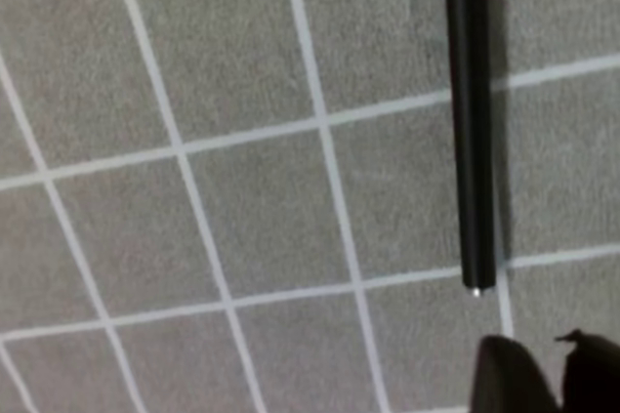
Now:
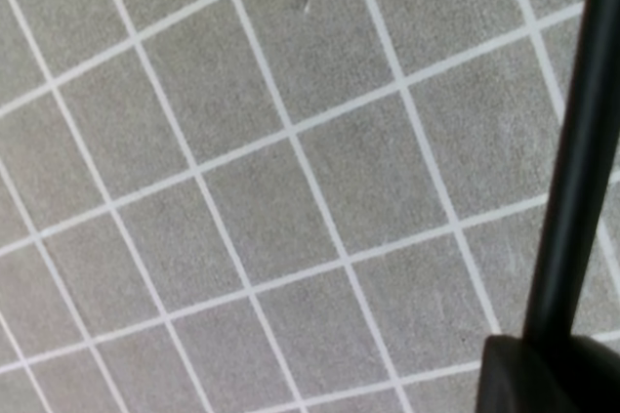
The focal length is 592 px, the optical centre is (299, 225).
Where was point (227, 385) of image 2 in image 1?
[69, 113]
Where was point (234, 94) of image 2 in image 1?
out of view
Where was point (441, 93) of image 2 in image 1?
out of view
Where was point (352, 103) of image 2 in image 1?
out of view
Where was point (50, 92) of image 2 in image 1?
out of view
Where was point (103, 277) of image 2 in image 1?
out of view
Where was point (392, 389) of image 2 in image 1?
[316, 128]
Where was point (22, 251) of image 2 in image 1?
out of view
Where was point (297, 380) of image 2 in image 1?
[178, 110]
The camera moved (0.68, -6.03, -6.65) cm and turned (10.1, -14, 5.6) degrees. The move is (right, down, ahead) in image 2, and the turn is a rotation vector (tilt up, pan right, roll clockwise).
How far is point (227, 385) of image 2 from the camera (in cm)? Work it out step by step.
Same point in image 1: (69, 113)
Lens distortion: small
With the camera's turn undone = (69, 113) rotated by (-10.1, 14, -5.6) degrees = (222, 237)
Parallax in y = 237 − 385 = -148 px
Pixels from centre = 237 − 225 = 12 px
Depth = (focal length × move down − pixels from centre × move ahead) / parallax = (592 × (-6.03) − 12 × (-6.65)) / (-148) = (-3569.76 − (-79.8)) / (-148) = -3489.96 / (-148) = 23.6 cm
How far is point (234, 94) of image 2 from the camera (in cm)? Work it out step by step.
Same point in image 1: out of view, so can't triangulate
Depth by eye ≈ 20.4 cm
